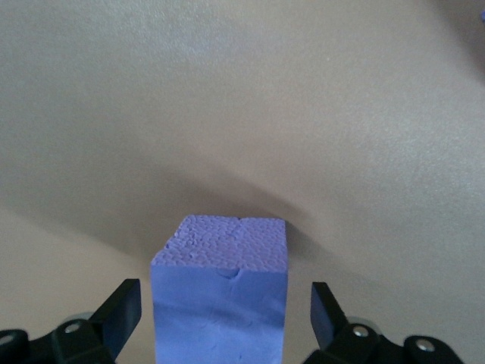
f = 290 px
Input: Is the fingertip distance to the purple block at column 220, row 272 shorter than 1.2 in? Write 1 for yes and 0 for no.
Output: 0
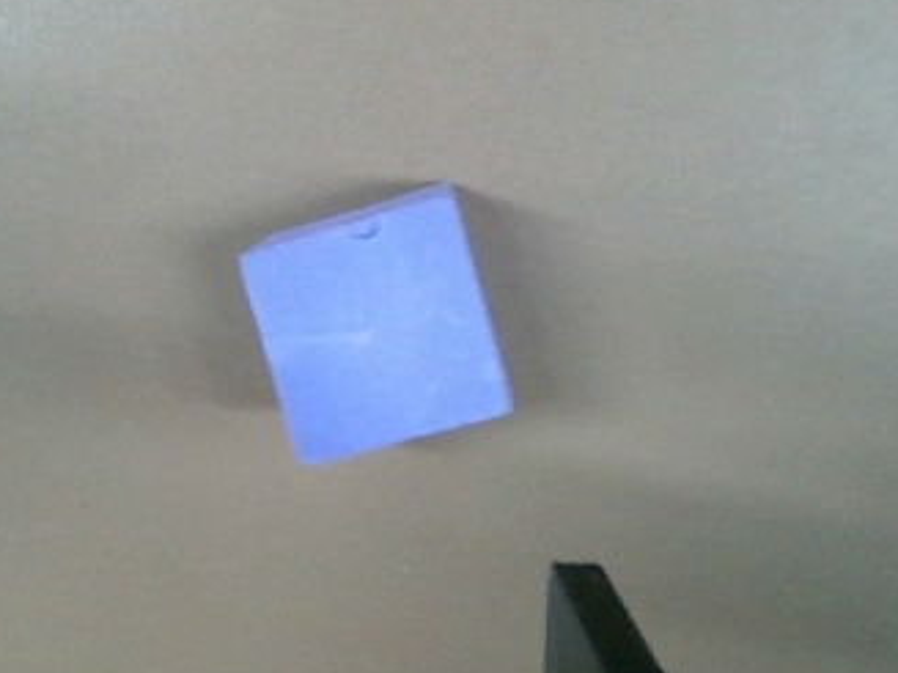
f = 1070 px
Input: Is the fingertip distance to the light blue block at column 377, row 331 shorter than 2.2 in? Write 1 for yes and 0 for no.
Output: 0
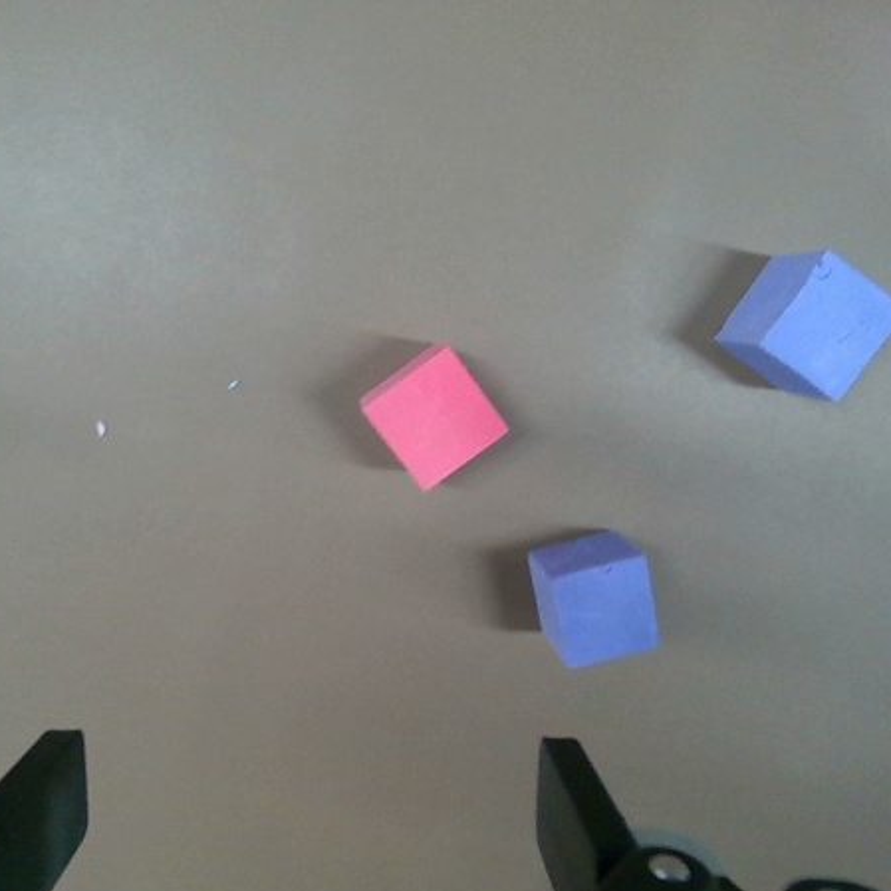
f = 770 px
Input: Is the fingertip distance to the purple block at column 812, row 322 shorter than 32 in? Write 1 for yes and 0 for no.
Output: 1
